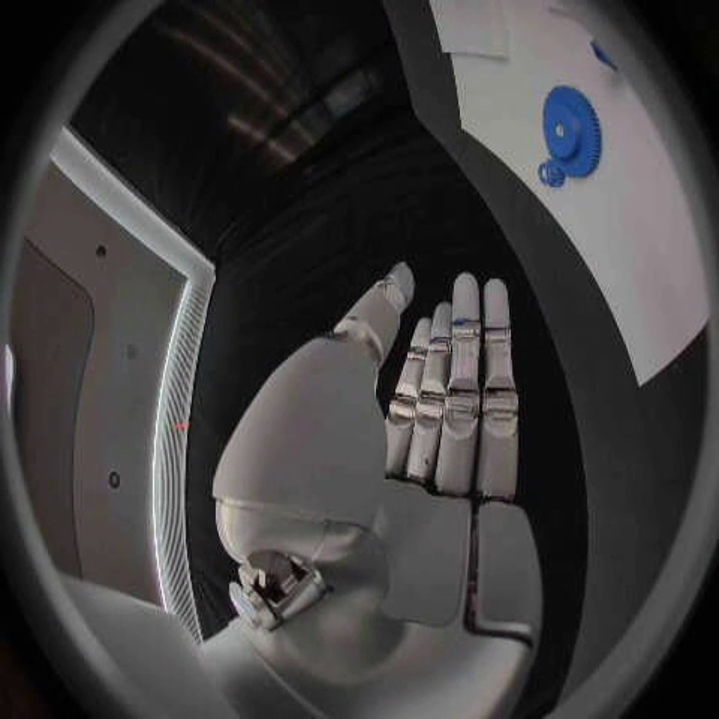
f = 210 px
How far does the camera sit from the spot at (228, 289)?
Approx. 1.28 metres
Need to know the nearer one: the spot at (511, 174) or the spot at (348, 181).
The spot at (511, 174)
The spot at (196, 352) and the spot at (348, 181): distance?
Approx. 1.45 metres
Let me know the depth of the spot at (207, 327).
Approx. 1.30 metres
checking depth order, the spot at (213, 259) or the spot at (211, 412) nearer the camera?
The spot at (211, 412)
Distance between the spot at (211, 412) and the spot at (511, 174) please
Approx. 1.48 metres
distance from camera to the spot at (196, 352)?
Approx. 1.26 metres
